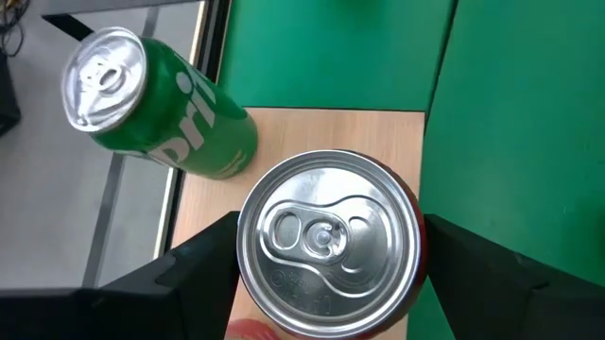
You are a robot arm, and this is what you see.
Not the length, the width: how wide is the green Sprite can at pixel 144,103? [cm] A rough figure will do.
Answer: 6 cm
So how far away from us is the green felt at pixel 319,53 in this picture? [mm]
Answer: 307 mm
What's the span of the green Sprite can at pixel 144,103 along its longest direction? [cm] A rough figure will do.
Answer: 12 cm
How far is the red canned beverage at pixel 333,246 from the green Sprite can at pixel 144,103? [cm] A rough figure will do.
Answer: 12 cm
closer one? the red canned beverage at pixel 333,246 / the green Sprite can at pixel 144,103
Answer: the red canned beverage
